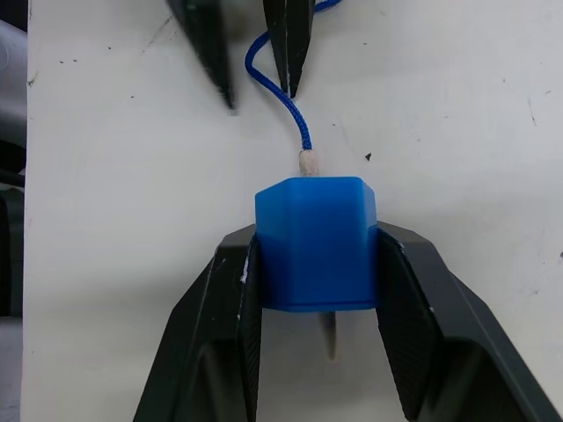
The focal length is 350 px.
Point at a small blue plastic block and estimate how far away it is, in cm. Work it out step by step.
Location: (315, 221)
Opposite edges: (315, 177), (317, 311)
Size in the image = √((317 - 315)² + (311 - 177)²) = 134 px
True size ≈ 3.0 cm
Depth = focal length × true size / size in the image = 350 × 3.0 / 134 = 7.8 cm
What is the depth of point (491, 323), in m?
0.06
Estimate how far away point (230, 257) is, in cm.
7.4
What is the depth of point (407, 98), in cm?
11.9
